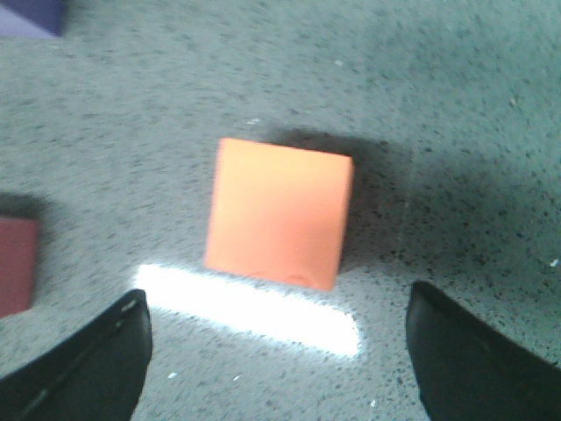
Question: Which side of the photo, top or bottom, should a crop start from so that the purple cube near (24,17) disappears before the orange cube near (281,197)?
Answer: top

Question: In a mirror-image copy of this picture, where would the orange cube near (281,197) be relative to the purple cube near (24,17): left or right?
Answer: left

Question: Approaching the purple cube near (24,17) to sweep it over to the orange cube near (281,197): come at it from the left or right, in camera terms?
Answer: left

